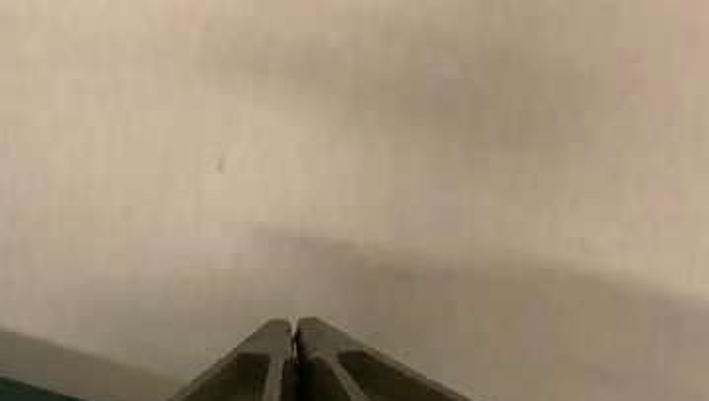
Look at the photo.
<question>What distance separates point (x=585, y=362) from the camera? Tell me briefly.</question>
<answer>Point (x=585, y=362) has a depth from the camera of 19.6 cm.</answer>
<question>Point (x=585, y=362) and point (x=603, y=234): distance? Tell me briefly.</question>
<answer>The direct distance between point (x=585, y=362) and point (x=603, y=234) works out to 2.9 cm.</answer>
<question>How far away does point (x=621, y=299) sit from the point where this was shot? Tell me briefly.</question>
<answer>Measured from the camera, point (x=621, y=299) is 19.5 cm away.</answer>
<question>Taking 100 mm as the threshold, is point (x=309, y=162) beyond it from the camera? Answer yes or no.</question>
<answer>Yes.</answer>
